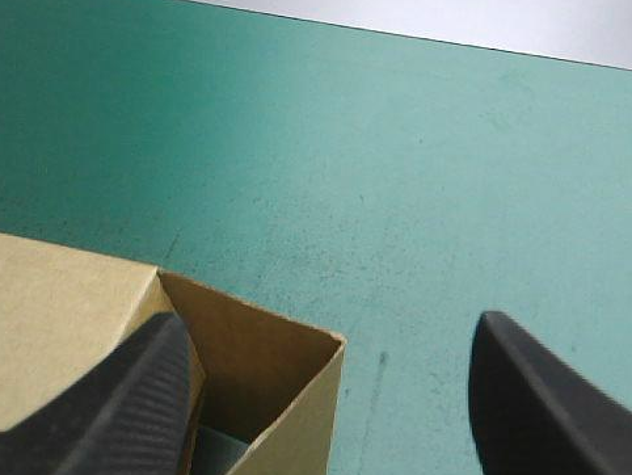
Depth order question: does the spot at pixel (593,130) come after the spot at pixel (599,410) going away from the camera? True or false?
true
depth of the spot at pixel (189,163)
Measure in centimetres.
approx. 58.5 centimeters
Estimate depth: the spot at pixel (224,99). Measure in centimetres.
approx. 62.4 centimeters
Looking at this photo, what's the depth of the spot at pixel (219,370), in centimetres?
approx. 41.3 centimeters
